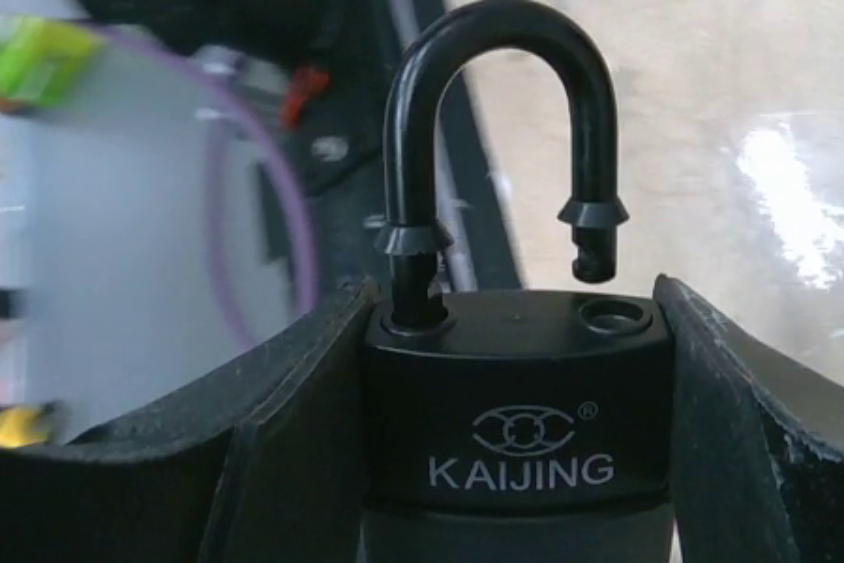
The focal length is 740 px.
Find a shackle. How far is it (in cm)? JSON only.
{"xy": [501, 23], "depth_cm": 11.5}
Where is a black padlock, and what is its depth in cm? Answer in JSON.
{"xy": [518, 406], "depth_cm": 10.9}
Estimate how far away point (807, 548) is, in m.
0.066
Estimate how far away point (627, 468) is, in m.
0.114
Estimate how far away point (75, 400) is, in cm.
56.0
